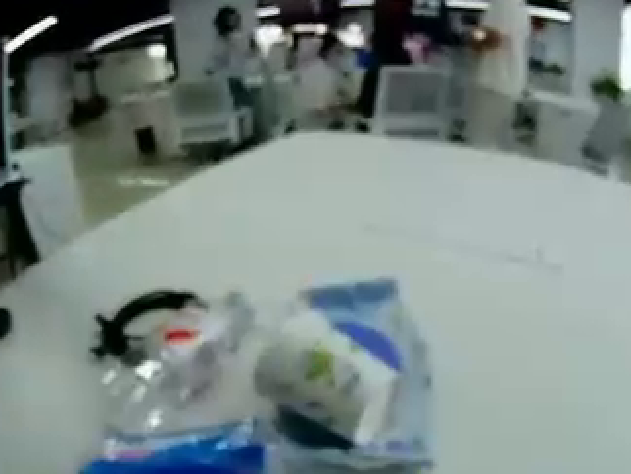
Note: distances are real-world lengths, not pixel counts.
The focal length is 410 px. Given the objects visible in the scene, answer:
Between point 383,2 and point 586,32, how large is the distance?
3.030m

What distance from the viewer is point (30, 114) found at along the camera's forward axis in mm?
4236

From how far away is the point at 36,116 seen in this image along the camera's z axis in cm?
429.2

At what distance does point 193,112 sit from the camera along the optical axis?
9.976 feet

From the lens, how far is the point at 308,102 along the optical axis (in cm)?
296.1

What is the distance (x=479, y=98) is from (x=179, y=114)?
218.2 cm

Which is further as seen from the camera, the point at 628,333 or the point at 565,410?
the point at 628,333

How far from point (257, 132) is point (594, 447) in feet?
10.427

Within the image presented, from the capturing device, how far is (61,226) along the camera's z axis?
1851 mm

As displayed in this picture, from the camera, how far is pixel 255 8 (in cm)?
487.7

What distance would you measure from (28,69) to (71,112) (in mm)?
922

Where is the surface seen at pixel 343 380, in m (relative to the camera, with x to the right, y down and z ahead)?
(0.018, 0.088, 0.243)

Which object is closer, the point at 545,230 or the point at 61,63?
the point at 545,230

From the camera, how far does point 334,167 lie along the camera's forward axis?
34.92 inches

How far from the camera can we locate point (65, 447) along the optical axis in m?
0.263

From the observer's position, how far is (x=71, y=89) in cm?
454.7

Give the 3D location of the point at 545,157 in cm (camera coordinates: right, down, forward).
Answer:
(165.8, -64.3, 266.7)

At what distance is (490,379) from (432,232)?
0.958ft

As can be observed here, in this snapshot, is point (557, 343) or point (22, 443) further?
point (557, 343)

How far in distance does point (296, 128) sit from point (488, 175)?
231.3cm

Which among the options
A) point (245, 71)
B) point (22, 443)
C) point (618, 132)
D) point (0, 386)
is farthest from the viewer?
point (245, 71)

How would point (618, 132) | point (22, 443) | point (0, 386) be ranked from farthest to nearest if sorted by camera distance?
1. point (618, 132)
2. point (0, 386)
3. point (22, 443)

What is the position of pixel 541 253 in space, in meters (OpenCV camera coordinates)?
(0.313, 0.011, 0.517)
